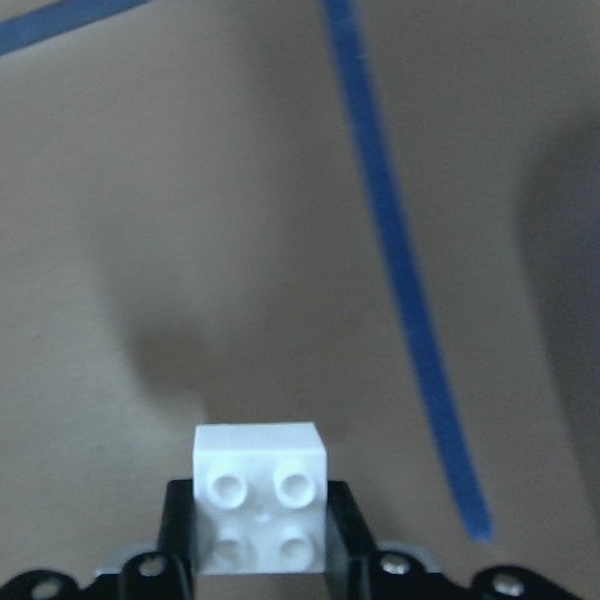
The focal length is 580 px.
### What depth would a depth sensor at the camera report for the small white block?
(A) 0.140 m (B) 0.030 m (C) 0.065 m
A

### Quick check: width of the small white block?
(A) 0.018 m (B) 0.031 m (C) 0.010 m
B

